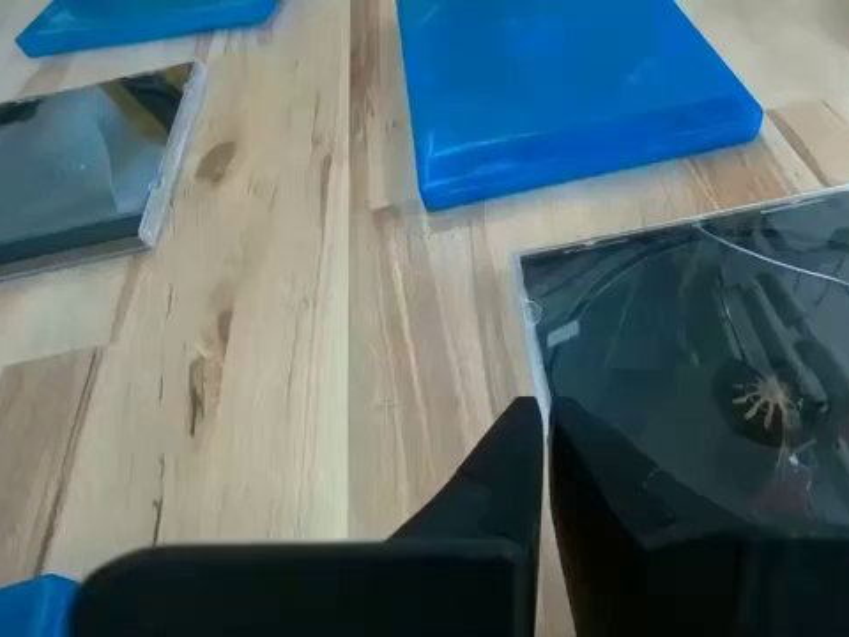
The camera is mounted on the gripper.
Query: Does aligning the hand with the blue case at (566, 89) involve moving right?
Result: Yes.
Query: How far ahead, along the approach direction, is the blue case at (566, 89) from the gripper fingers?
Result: Looks like 6.4 inches.
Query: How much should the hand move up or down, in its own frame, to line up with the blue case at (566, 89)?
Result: Go 2.4 inches up.
